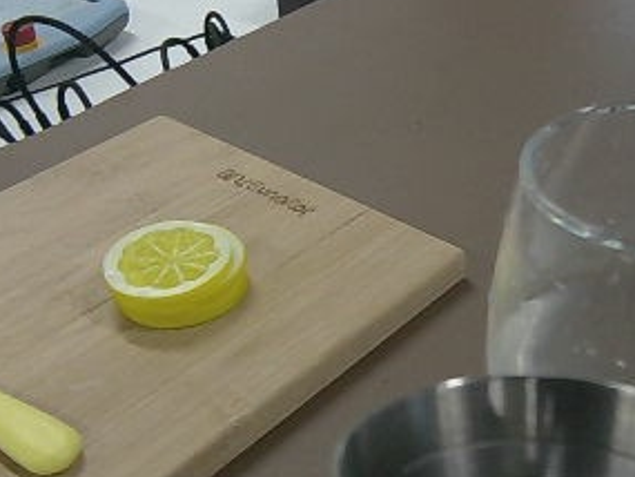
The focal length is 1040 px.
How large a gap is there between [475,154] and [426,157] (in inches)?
1.15

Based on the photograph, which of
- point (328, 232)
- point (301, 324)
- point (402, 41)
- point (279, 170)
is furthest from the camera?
point (402, 41)

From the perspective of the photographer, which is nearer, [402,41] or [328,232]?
[328,232]

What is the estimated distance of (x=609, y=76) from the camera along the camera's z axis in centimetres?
67.5

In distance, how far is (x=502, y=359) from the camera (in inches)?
9.55

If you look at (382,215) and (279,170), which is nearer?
(382,215)

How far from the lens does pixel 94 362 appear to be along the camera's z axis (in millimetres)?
463

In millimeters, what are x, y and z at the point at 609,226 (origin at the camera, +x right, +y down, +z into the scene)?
(71, -3, 247)

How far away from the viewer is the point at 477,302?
0.495 meters

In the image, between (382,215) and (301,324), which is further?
(382,215)

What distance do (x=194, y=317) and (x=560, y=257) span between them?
0.921 feet

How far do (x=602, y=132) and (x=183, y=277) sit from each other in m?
0.269

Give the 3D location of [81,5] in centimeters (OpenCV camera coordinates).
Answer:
(-23.1, -23.0, 105.0)

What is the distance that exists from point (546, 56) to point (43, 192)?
34.7cm

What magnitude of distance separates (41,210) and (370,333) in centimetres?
20.5

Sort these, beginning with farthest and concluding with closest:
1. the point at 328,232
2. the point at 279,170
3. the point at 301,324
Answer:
the point at 279,170 → the point at 328,232 → the point at 301,324

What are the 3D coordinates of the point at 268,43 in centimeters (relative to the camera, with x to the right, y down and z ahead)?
(-3.6, -14.4, 76.8)

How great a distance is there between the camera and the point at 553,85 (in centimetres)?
67.3

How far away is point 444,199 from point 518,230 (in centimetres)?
34.5

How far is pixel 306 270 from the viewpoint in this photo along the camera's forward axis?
1.652ft

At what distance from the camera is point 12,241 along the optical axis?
0.548 metres

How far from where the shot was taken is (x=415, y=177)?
59.4 cm

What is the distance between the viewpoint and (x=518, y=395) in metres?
0.212
